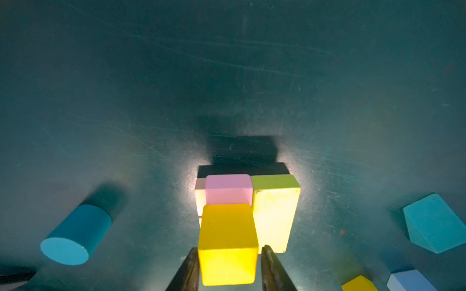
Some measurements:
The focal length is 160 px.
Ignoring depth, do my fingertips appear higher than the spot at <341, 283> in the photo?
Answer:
Yes.
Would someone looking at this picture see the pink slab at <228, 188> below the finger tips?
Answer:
No.
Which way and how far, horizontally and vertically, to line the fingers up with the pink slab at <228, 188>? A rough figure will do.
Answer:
Approximately 0 inches to the right and 1 inch up.
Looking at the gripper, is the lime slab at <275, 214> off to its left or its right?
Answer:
Right for the lime slab at <275, 214>.
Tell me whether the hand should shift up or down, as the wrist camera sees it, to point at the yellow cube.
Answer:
Up in the wrist-cam view.
